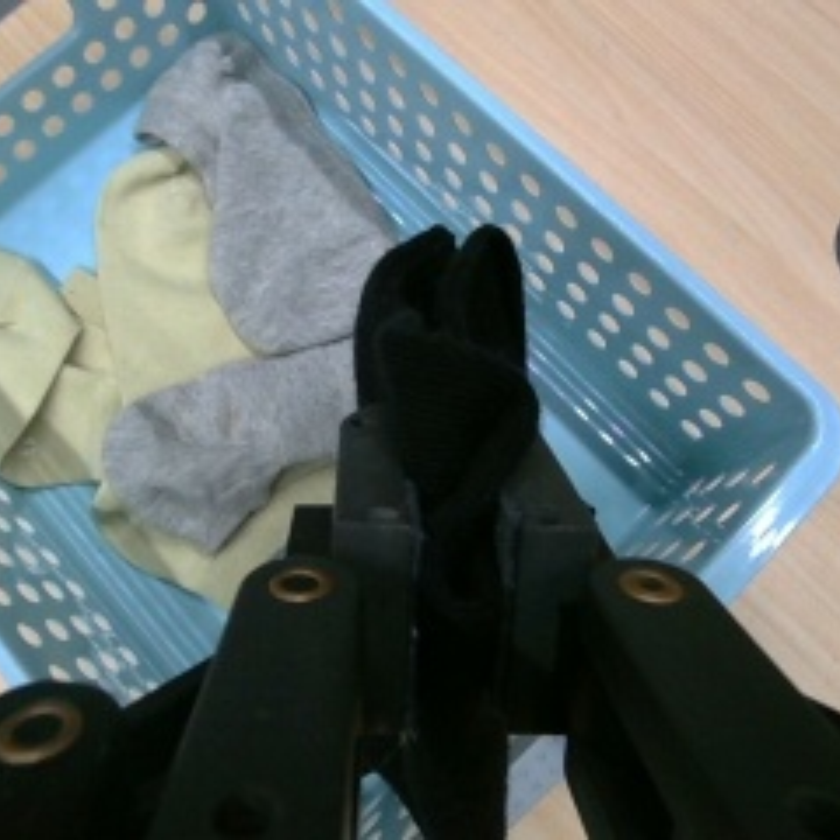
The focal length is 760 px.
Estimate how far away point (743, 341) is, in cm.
20.6
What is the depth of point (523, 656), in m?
0.080
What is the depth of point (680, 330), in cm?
22.5
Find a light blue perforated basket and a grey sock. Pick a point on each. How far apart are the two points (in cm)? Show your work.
Light blue perforated basket: pixel (694, 428), depth ~ 25.8 cm
Grey sock: pixel (204, 442), depth ~ 27.0 cm
Offset across the image ~ 16.9 cm
Depth offset = 27.0 - 25.8 = 1.2 cm
Total distance = sqrt(offset across the image**2 + depth offset**2) = sqrt(16.9**2 + 1.2**2) = 16.9 cm
